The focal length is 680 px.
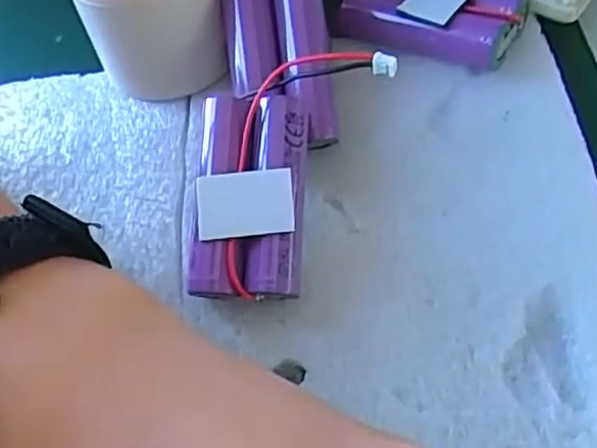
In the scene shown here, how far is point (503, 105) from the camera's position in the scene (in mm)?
248

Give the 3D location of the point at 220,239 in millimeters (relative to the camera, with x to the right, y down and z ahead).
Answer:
(-24, 5, 213)

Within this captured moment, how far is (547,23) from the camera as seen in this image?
0.874 ft

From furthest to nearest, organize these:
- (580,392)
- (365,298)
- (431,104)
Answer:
(431,104)
(365,298)
(580,392)

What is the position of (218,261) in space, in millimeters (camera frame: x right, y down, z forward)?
(-25, 12, 216)

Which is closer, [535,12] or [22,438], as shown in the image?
[22,438]

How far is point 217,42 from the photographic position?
26.6 centimetres

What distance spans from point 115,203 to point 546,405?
0.524 feet

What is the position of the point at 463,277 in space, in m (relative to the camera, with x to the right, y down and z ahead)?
(0.055, 0.017, 0.223)

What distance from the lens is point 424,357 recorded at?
0.212m

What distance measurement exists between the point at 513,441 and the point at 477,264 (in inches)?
2.24

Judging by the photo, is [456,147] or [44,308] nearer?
[44,308]

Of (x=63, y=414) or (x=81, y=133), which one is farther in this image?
(x=81, y=133)

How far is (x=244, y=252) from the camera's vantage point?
0.214 m

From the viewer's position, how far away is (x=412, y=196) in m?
0.239

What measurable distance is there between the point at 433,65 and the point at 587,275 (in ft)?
0.325

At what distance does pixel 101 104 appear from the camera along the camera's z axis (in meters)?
0.273

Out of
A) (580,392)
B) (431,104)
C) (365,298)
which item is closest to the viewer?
(580,392)

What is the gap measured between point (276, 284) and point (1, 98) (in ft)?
0.494

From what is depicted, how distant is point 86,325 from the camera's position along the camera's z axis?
0.162m

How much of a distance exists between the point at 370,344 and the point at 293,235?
0.043 metres

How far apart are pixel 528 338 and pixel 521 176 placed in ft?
0.192

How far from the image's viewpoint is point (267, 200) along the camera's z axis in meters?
0.214
